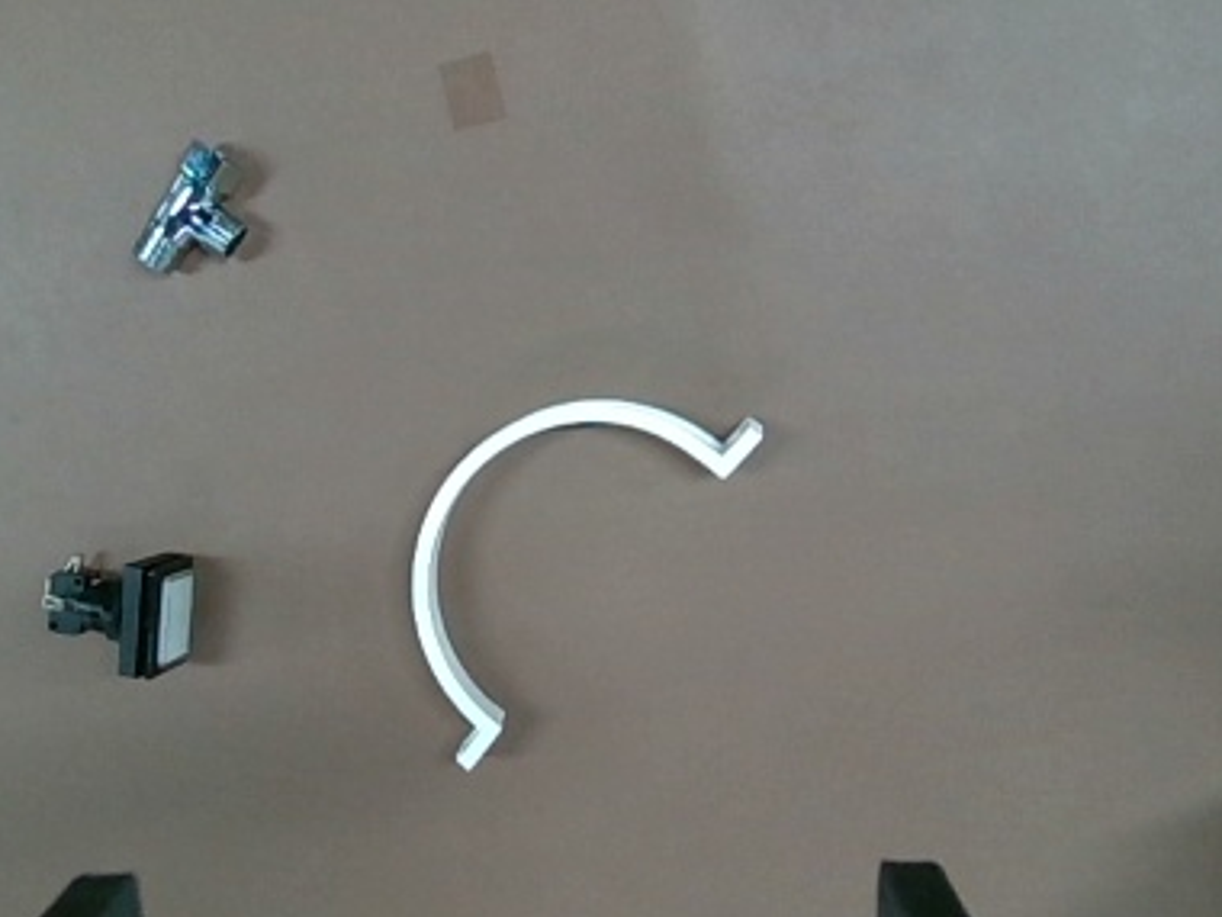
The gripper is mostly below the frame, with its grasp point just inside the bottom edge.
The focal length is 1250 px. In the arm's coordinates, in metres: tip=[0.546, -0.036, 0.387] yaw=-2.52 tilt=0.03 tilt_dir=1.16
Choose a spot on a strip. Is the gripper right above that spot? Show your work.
Strip: pixel (429, 561)
Going straight down, the gripper lands at: (600, 468)
Error right in the image ≈ -0.075 m
Error up in the image ≈ -0.037 m
Image right, in the arm's axes = (cos(yaw), sin(yaw)) = (cos(-2.52), sin(-2.52)) = (-0.813, -0.582)
Image up, in the arm's axes = (-sin(yaw), cos(yaw)) = (0.582, -0.813)
Move = error right × image right + error up × image up = -0.075 × (-0.813, -0.582) + (-0.037) × (0.582, -0.813) = (0.039, 0.074) m
Goal = tip + move = (0.546, -0.036) + (0.039, 0.074) = (0.585, 0.038) m
Distance to move = √(0.039² + 0.074²) = 0.084 m
Lined up (within 0.02 m)? 0.084 ≥ 0.02, so no
